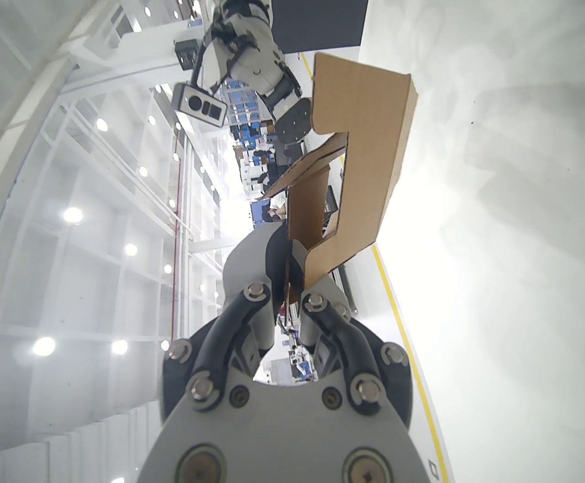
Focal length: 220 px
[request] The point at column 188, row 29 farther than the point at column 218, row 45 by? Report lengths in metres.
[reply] 4.67 meters
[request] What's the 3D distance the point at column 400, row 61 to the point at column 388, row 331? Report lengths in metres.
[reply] 2.27 meters
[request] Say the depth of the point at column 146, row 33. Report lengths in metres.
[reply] 4.74 meters
